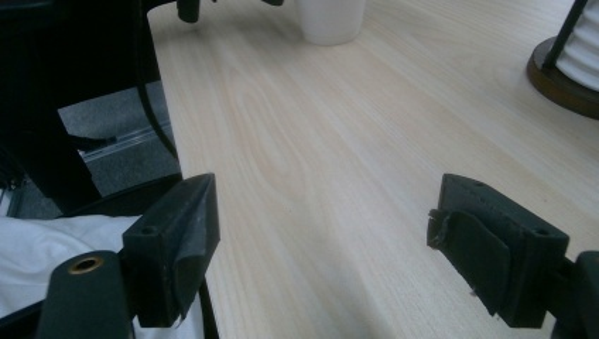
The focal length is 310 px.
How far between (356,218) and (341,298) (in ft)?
0.147

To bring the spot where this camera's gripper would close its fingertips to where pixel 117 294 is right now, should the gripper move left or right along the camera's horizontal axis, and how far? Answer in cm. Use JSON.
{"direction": "left", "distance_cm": 4.0}

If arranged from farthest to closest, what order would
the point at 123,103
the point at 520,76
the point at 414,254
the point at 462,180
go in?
the point at 123,103, the point at 520,76, the point at 414,254, the point at 462,180

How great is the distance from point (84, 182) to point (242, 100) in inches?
12.98

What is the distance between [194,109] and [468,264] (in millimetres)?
231

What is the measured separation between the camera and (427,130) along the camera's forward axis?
210 mm

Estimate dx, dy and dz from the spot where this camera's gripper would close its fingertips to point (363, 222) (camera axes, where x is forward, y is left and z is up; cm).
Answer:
(5.5, -2.6, -2.2)

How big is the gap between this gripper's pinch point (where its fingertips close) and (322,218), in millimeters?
63

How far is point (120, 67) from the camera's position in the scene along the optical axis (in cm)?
112.2

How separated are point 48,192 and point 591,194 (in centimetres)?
57.3

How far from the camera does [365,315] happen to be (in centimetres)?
13.6

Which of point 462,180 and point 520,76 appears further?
point 520,76

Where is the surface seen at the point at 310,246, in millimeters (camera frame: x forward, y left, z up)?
(161, -6, -41)

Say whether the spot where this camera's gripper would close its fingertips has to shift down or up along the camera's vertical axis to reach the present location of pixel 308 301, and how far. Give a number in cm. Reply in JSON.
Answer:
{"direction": "down", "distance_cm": 5.5}

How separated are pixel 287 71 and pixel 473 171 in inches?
6.91

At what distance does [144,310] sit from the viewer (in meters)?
0.066

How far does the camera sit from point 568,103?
0.206 meters

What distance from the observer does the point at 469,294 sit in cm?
13.7

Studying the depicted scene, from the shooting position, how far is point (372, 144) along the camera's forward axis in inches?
8.10

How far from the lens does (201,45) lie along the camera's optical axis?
0.333 m

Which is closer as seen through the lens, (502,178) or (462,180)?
(462,180)

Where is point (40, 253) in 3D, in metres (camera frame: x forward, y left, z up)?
(0.239, 0.203, -0.066)

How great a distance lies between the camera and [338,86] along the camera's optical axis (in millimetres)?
254

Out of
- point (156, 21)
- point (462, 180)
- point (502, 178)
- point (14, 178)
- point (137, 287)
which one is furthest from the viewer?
point (14, 178)

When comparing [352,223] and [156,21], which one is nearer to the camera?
[352,223]

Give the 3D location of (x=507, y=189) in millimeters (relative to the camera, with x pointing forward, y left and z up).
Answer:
(171, -117, -12)

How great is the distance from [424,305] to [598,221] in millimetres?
102
